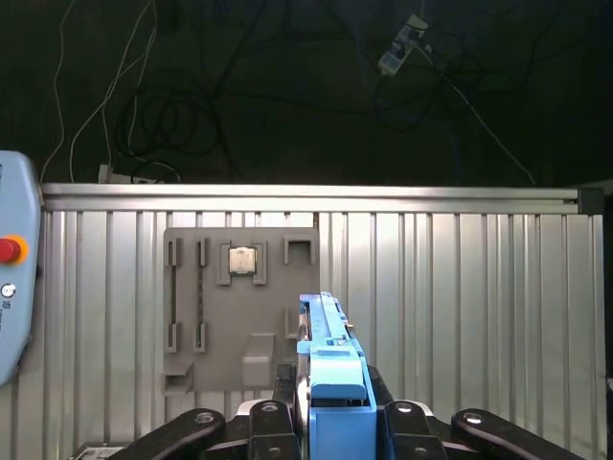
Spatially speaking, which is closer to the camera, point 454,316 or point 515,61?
point 454,316

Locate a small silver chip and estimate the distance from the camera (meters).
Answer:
[241, 260], 0.493 meters

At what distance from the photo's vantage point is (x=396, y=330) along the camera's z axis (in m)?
0.523

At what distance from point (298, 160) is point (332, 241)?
0.871 metres

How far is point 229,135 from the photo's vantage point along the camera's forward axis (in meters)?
1.335

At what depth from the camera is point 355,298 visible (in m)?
0.522

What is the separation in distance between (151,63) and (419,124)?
0.976 meters

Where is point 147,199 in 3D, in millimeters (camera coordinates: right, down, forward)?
(-217, -48, 512)

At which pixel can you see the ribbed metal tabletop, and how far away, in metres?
[460,317], 0.529 metres

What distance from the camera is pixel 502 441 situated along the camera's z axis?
0.317 ft

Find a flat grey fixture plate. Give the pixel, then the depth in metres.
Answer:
(240, 331), 0.503 metres

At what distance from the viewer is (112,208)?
50.6cm

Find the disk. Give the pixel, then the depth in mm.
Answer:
[330,357], 129 mm

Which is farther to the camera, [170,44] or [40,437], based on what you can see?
[170,44]

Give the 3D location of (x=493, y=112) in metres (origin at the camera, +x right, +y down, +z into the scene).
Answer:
(0.689, -0.450, 1.383)

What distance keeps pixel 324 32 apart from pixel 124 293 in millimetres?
1205

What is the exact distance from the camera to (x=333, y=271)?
0.521m

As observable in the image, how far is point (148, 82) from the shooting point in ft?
4.344

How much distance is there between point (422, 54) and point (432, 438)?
4.947 feet

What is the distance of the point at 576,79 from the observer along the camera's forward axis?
4.575 ft
